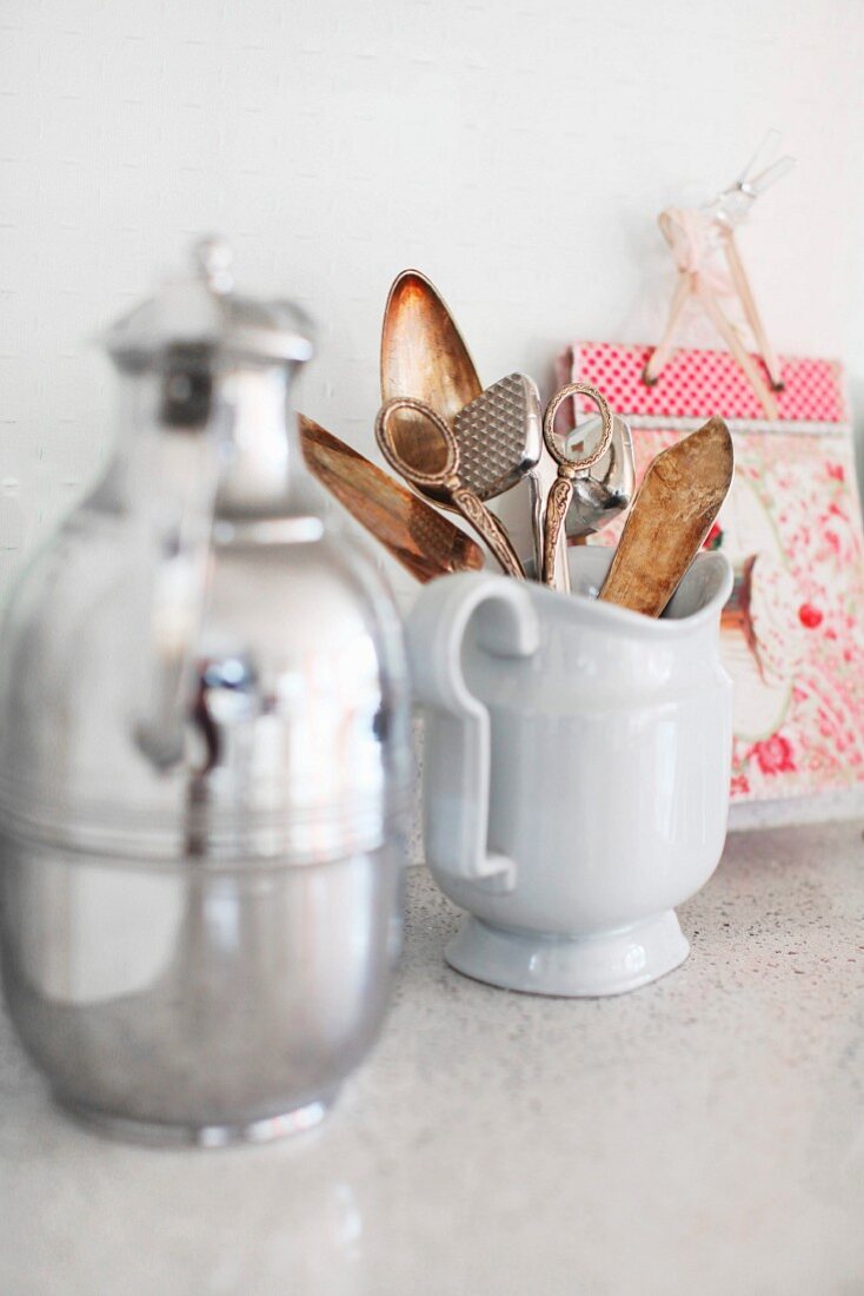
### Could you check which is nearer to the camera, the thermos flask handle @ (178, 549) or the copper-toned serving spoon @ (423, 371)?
The thermos flask handle.

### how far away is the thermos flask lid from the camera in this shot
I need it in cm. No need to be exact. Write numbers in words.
Forty-eight centimetres.

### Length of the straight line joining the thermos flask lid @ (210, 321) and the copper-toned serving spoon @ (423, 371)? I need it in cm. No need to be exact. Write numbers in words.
Eighteen centimetres.

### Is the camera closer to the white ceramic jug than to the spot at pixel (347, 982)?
No.

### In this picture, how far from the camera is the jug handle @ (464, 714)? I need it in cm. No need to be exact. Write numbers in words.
Fifty-four centimetres.

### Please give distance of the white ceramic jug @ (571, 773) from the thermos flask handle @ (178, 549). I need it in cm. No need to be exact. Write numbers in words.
Fifteen centimetres.

